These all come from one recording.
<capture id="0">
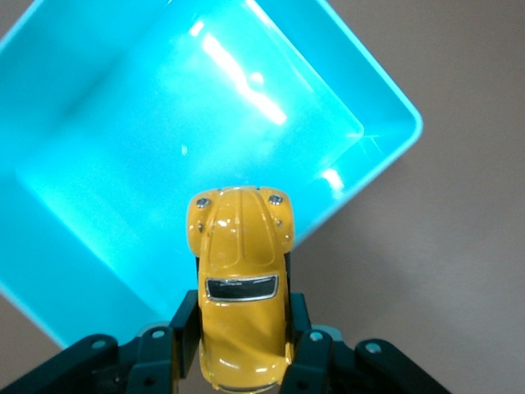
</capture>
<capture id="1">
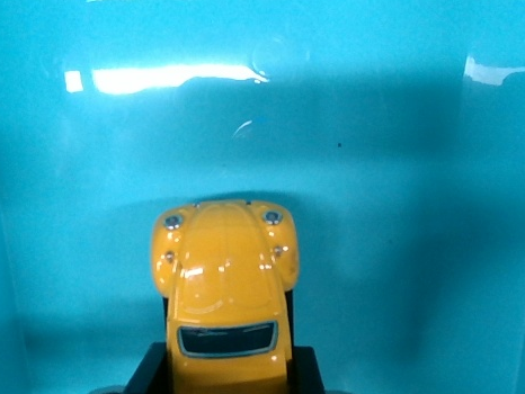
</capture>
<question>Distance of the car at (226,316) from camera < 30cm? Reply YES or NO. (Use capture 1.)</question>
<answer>YES</answer>
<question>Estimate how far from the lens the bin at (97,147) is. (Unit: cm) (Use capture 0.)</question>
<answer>about 32.9cm</answer>
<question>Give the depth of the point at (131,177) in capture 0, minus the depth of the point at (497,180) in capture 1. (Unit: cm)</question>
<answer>15.9cm</answer>
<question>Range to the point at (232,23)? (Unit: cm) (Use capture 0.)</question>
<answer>about 30.4cm</answer>
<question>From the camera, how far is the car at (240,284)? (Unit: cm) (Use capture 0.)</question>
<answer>about 13.1cm</answer>
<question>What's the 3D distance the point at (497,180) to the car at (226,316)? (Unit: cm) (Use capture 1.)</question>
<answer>about 12.2cm</answer>
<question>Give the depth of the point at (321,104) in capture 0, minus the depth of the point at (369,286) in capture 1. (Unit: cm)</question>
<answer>13.1cm</answer>
